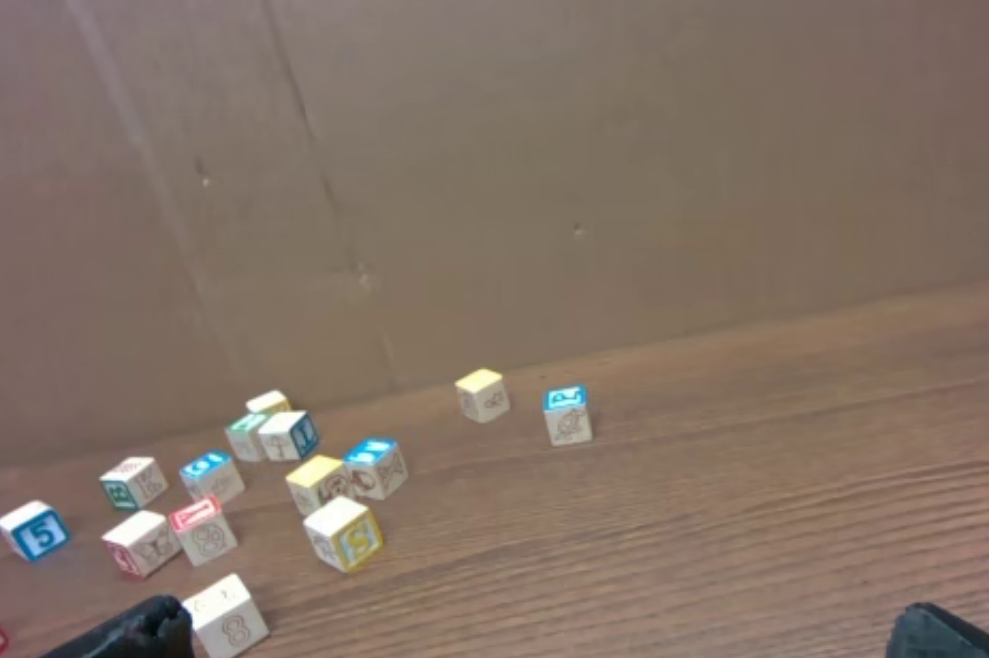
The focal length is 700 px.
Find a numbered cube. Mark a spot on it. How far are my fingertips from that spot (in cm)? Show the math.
Where the fingertips would meet: at (556, 636), depth ≈ 9.5 cm
Numbered cube: at (35, 530), depth ≈ 50.8 cm
Forward = object depth - fingertip depth = 50.8 - 9.5 = 41.3 cm
Right of the fingertips ≈ -38.7 cm
Down from the fingertips ≈ 7.6 cm
Distance = sqrt(forward^2 + right^2 + down^2) = sqrt(41.3^2 + (-38.7)^2 + 7.6^2) = 57.1 cm
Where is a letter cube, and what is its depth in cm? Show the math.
Position in the image: (144, 545)
Opposite edges: (127, 519), (159, 567)
Apparent size = sqrt((159 - 127)^2 + (567 - 519)^2) = 58 px
True size ≈ 4.0 cm
Depth = focal length * true size / apparent size = 700 * 4.0 / 58 = 48.3 cm
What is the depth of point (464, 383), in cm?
55.4
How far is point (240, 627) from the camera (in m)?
0.367
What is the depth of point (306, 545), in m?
0.449
